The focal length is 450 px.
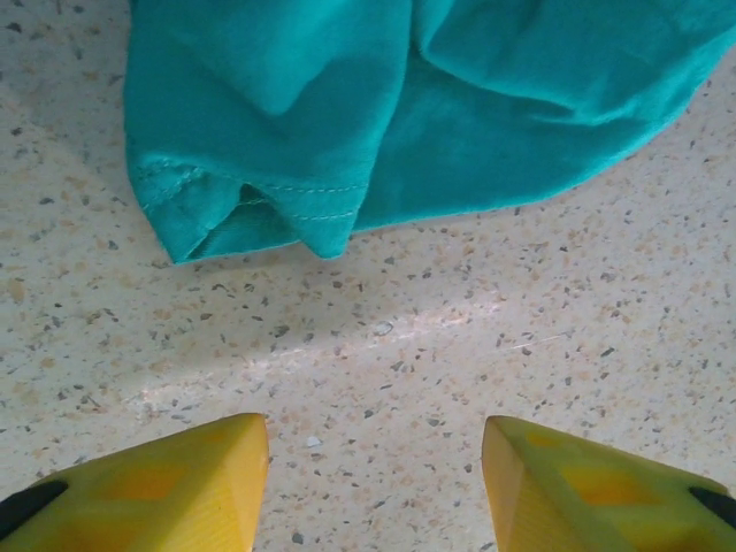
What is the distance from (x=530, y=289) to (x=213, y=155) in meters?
0.103

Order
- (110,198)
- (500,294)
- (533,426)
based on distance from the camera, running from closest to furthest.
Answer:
(533,426) < (110,198) < (500,294)

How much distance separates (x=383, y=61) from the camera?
95 mm

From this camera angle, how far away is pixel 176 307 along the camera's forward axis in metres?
0.118

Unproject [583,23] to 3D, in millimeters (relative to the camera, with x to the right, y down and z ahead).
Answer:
(52, -61, 107)

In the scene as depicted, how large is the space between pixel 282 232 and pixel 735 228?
6.36 inches

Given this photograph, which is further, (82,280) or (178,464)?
(82,280)

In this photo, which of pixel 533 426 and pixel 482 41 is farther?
pixel 482 41

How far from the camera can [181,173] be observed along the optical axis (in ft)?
0.310

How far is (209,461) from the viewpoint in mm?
70

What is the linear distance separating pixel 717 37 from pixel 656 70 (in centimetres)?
1.5

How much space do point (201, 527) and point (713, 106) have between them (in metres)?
0.183

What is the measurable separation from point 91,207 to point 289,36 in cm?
6.3

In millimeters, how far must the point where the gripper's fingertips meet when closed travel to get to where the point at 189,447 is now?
37

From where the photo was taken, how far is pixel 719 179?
15.3cm

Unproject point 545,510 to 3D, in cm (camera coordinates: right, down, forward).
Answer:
(2.5, 3.3, 6.2)

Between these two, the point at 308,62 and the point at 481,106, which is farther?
the point at 481,106

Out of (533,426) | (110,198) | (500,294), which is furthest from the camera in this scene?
(500,294)

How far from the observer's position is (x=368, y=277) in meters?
0.129

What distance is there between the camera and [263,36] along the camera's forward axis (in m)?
0.083

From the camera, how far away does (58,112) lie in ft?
0.329

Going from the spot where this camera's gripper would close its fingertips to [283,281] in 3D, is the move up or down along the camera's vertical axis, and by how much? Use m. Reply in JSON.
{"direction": "up", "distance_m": 0.033}

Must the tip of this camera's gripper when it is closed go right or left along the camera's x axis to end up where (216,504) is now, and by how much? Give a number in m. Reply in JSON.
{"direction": "left", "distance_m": 0.024}

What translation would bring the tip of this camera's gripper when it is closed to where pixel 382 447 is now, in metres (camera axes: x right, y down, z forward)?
(0.003, 0.022, 0.052)

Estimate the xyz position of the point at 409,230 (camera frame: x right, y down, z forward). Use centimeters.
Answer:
(1.2, -1.3, 12.9)

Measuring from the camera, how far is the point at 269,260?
121 mm

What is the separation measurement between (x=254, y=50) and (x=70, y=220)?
0.062 m
